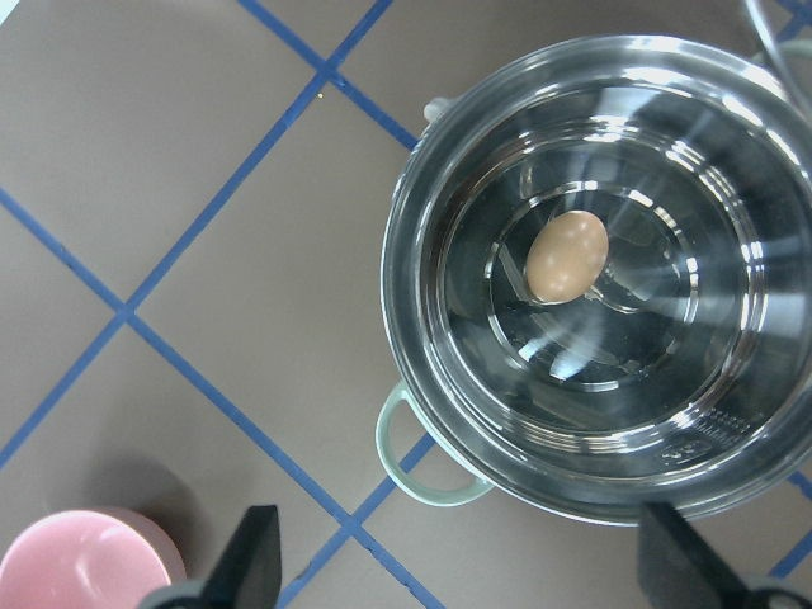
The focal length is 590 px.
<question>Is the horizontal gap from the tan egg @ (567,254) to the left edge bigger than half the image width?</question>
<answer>Yes.</answer>
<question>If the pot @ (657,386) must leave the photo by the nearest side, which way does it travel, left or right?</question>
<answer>Right.</answer>
